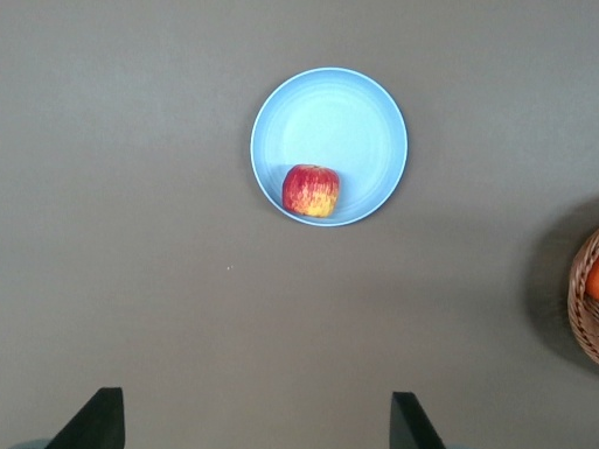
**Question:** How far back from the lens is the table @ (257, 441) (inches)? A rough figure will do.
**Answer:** Approximately 27 inches.

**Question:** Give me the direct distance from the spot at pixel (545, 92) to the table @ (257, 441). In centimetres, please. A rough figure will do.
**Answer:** Close to 64 centimetres.

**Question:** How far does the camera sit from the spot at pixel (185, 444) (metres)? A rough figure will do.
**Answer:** Looks like 0.68 metres.

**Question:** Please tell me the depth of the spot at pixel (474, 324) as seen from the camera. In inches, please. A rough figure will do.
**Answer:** Its depth is about 25 inches.

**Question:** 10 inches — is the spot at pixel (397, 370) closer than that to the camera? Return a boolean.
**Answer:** False

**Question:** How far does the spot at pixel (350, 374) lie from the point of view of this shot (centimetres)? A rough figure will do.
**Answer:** Close to 66 centimetres.

